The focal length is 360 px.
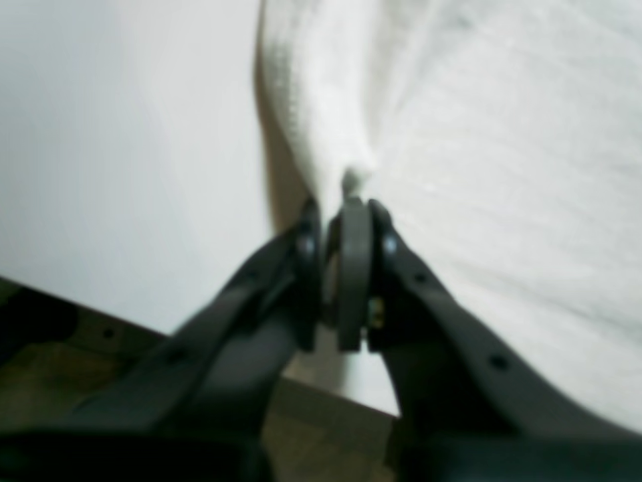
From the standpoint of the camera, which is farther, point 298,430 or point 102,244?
point 298,430

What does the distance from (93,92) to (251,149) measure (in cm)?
5.3

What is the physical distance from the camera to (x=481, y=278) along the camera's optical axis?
0.117 m

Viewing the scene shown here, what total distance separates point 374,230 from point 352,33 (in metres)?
0.062

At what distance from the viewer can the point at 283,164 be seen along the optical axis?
0.116 metres

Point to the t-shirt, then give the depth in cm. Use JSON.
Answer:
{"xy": [537, 167], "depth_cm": 11.2}

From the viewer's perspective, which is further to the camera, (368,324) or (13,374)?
(13,374)

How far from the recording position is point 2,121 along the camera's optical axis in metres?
0.121

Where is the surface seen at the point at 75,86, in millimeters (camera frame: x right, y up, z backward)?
(-78, 49, -118)

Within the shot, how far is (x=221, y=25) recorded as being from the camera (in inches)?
4.45

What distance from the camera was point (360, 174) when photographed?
112mm

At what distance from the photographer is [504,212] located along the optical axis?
11.5 centimetres

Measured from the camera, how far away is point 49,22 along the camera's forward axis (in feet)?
0.383

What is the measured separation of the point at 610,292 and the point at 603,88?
2.55 inches

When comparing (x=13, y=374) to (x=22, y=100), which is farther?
(x=13, y=374)

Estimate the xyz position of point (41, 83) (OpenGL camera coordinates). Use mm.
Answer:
(-89, 50, -119)

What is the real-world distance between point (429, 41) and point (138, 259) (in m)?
0.116

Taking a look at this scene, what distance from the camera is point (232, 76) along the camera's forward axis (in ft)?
0.375
